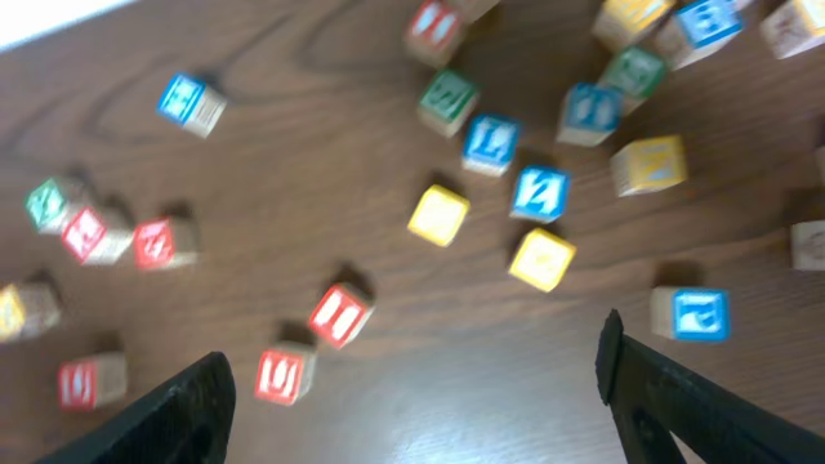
Which side of the cube near [689, 309], left or right in the camera view, faces away from the green block near [451, 90]?
(A) left
(B) right
(B)
If the arm picks up the cube near [689, 309] and sets it down on the yellow-topped block near [436, 219], is its sideways motion in the image leftward?
(A) yes
(B) no
(A)
